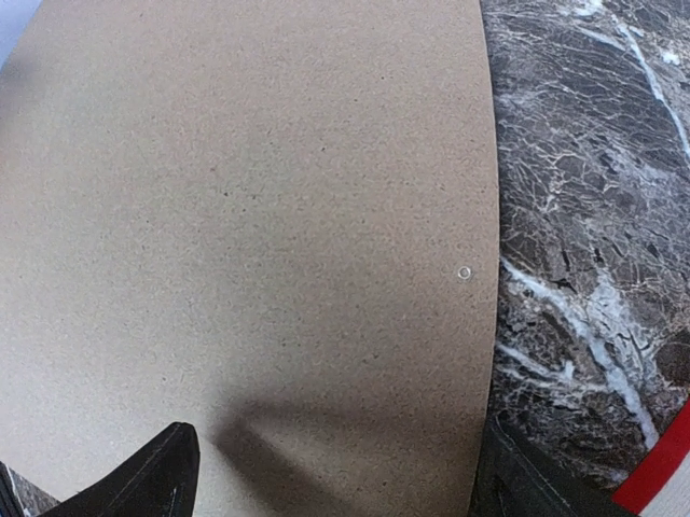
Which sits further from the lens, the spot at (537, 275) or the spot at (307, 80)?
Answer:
the spot at (307, 80)
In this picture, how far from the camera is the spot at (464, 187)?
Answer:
107 mm
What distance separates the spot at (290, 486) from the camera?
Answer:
95 mm
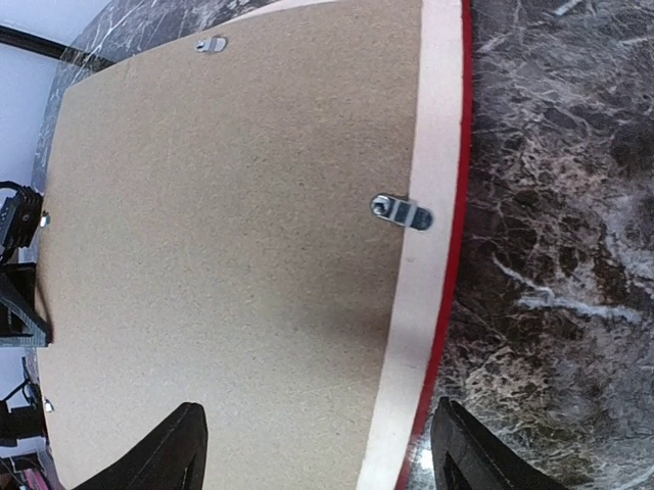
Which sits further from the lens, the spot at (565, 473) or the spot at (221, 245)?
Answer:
the spot at (221, 245)
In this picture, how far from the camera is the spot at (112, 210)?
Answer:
187 mm
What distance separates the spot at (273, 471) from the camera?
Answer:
132 mm
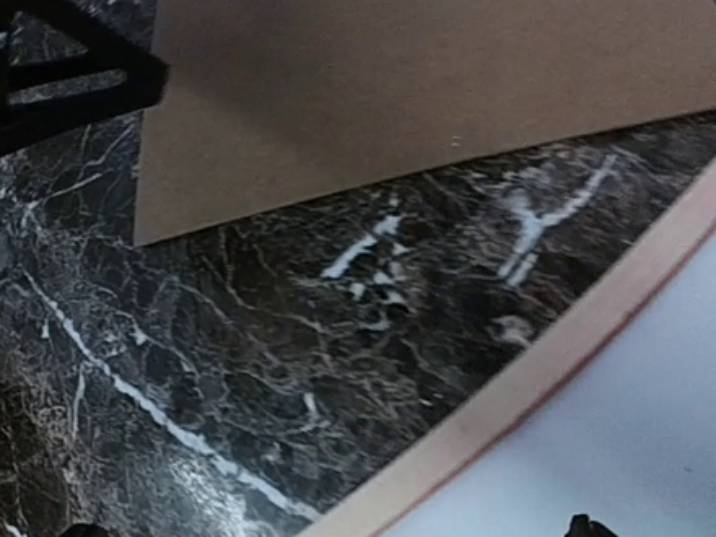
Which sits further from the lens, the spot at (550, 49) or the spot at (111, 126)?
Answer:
the spot at (111, 126)
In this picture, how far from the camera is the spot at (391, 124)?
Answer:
242 mm
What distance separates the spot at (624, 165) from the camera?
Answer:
204 mm
